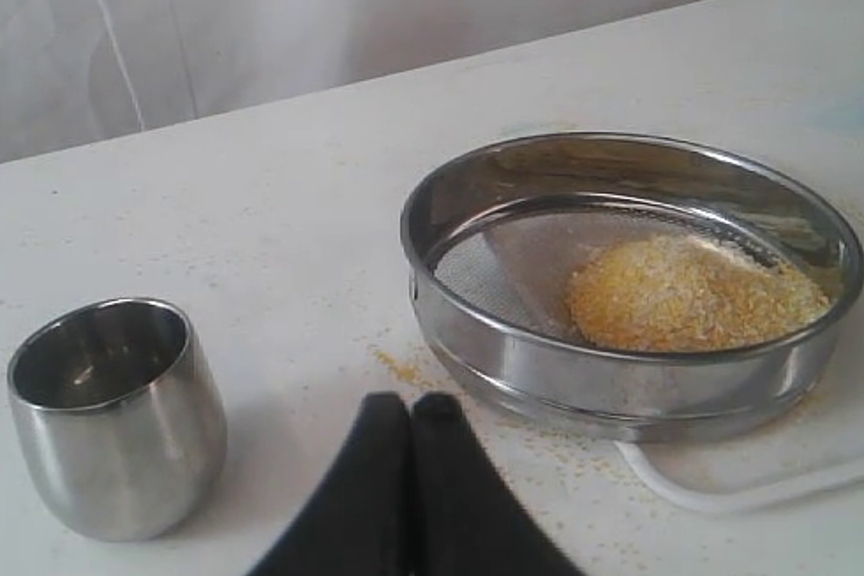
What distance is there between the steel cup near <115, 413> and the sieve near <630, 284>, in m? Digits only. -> 0.265
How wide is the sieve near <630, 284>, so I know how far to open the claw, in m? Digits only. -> 0.180
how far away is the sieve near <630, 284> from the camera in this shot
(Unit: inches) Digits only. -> 17.7
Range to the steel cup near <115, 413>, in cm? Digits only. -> 30.6
